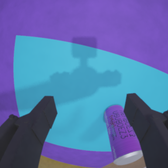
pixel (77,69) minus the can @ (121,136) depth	5.8 centimeters
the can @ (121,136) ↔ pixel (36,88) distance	20.9 centimeters
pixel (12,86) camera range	21.3 centimeters
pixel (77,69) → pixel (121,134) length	14.8 centimeters
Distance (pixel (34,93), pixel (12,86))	8.5 centimeters
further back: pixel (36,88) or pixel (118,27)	pixel (36,88)
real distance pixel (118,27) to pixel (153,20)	10.1 centimeters
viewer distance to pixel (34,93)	21.2 centimeters
